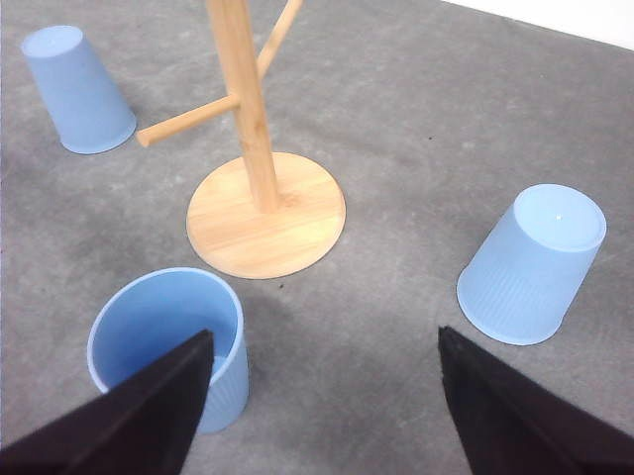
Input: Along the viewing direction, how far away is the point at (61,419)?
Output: About 3 inches
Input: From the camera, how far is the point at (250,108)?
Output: About 12 inches
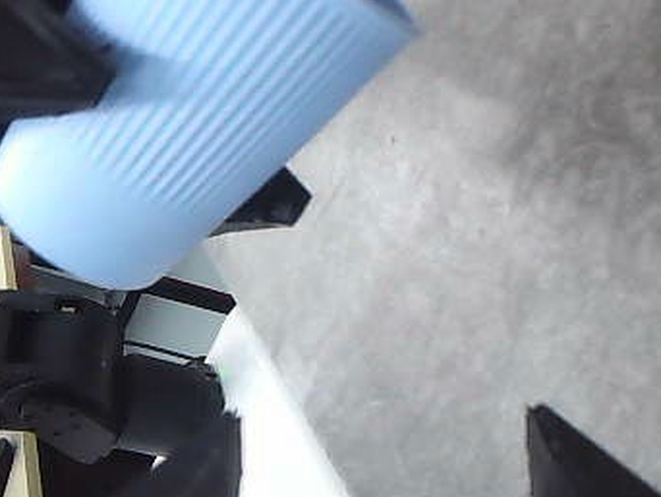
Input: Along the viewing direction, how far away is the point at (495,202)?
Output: About 16 inches
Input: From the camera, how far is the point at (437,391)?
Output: About 15 inches
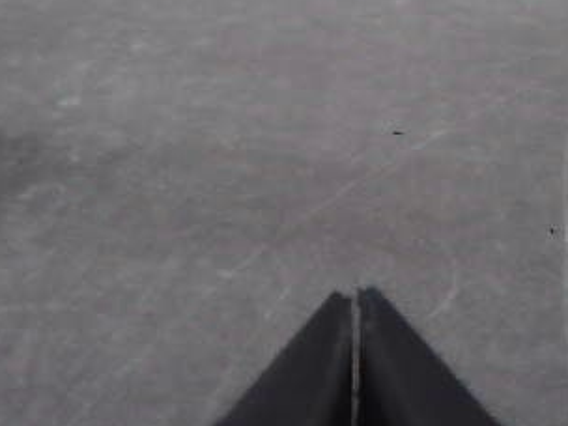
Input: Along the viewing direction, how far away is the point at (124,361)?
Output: About 12 inches
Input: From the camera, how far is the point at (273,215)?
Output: About 16 inches
